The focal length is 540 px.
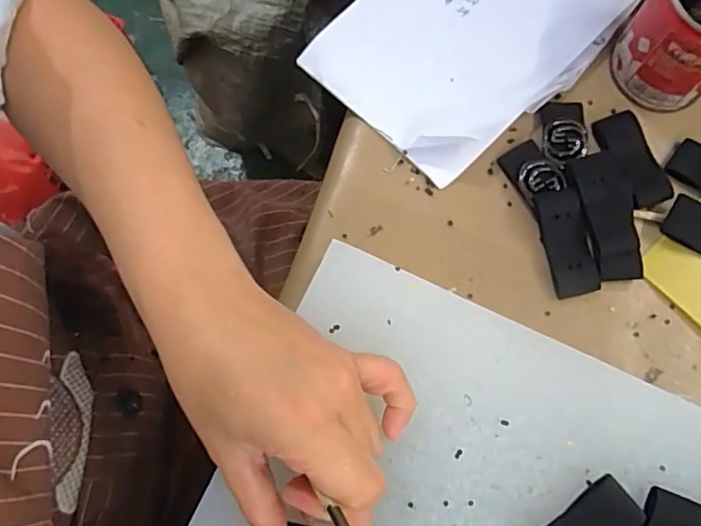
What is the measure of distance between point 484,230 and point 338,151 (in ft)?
0.337

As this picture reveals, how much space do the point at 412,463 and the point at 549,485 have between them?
0.220 ft

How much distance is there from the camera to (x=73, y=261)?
386 mm

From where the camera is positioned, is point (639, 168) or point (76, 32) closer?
point (76, 32)

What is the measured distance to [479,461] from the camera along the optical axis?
0.258 metres

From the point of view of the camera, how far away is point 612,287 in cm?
31.5

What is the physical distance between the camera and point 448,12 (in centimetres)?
36.1

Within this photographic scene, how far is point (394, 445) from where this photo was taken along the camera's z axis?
0.843 ft

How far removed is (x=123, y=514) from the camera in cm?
30.4

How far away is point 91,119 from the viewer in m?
0.262

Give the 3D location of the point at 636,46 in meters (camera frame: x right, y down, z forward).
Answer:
(0.172, -0.129, 0.326)

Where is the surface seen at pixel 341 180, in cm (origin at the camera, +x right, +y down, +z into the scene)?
(-0.5, -5.0, 33.4)

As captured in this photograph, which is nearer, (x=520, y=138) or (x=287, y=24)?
(x=520, y=138)

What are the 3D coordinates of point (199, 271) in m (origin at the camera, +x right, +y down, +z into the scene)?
(-0.066, 0.004, 0.238)

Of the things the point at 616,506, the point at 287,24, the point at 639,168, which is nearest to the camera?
the point at 616,506

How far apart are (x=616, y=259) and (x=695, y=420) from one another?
96mm

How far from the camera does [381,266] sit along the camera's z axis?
0.930 ft

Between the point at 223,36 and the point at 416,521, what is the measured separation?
2.273 ft

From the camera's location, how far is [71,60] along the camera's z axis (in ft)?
0.896

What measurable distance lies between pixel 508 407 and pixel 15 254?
234 mm

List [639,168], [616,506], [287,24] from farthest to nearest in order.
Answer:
1. [287,24]
2. [639,168]
3. [616,506]

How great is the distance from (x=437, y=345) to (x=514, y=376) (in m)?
0.041

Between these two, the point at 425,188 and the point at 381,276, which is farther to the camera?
the point at 425,188
